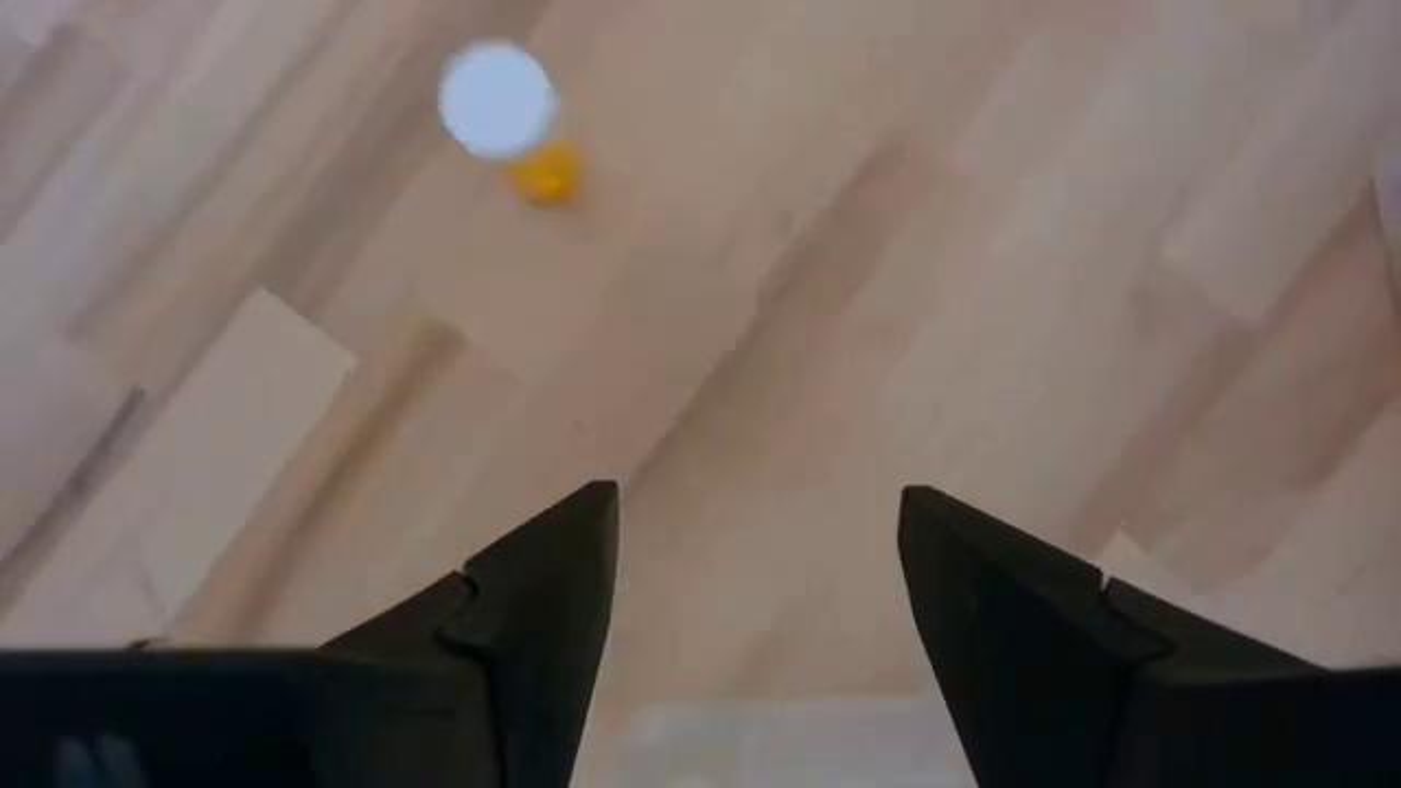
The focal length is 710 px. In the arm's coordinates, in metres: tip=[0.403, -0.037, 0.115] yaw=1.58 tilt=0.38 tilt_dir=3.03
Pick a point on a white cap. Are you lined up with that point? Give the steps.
White cap: pixel (508, 114)
Going straight down, the gripper lands at: (721, 471)
Gap right in the picture ≈ -0.053 m
Gap up in the picture ≈ 0.087 m
Picture right, in the arm's axes = (cos(yaw), sin(yaw)) = (cos(1.58), sin(1.58)) = (-0.009, 1.000)
Picture up, in the arm's axes = (-sin(yaw), cos(yaw)) = (-1.000, -0.009)
Move = gap right × picture right + gap up × picture up = -0.053 × (-0.009, 1.000) + 0.087 × (-1.000, -0.009) = (-0.087, -0.054) m
New position = tip + move = (0.403, -0.037) + (-0.087, -0.054) = (0.316, -0.091) m
Distance to move = √((-0.087)² + (-0.054)²) = 0.102 m
Lined up (within 0.02 m)? 0.102 ≥ 0.02, so no
